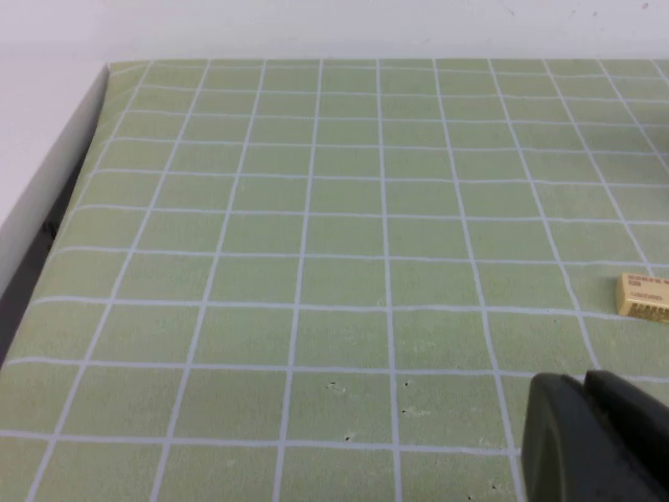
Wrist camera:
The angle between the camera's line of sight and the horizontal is 40 deg.
